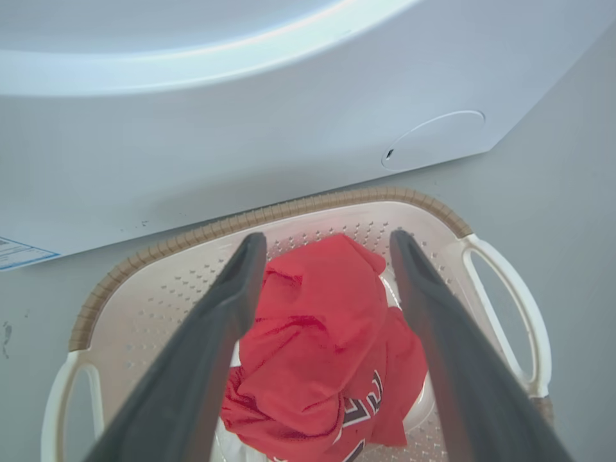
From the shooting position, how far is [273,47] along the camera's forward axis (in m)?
0.193

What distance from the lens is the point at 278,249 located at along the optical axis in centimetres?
29.7

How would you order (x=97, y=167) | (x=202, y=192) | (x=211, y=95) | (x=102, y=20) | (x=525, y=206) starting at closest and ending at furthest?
(x=102, y=20)
(x=211, y=95)
(x=97, y=167)
(x=202, y=192)
(x=525, y=206)

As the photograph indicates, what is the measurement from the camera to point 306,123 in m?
0.252

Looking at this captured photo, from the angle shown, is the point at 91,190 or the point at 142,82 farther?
the point at 91,190

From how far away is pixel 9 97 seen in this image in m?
0.176

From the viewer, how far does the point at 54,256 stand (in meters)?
0.395

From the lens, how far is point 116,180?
0.275 metres

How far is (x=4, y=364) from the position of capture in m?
0.383

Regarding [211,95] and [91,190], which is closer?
[211,95]

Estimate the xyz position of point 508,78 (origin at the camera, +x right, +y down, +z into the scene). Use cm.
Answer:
(16.6, -12.7, 24.5)

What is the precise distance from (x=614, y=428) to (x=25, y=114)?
23.53 inches

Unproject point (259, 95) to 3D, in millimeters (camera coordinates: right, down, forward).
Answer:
(-33, -91, 215)

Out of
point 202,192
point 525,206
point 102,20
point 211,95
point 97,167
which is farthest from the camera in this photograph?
point 525,206

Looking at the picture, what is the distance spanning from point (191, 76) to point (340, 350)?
0.221 metres

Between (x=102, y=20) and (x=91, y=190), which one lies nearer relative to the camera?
(x=102, y=20)

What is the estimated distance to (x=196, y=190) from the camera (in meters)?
0.318

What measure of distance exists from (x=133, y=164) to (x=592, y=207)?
1.805ft

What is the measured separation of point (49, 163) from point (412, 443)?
39.2cm

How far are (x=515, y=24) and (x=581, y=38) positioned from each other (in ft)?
0.242

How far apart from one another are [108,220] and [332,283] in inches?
9.48

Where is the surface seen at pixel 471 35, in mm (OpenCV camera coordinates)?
(107, -130, 195)

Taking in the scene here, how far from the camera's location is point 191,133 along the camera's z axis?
0.237m
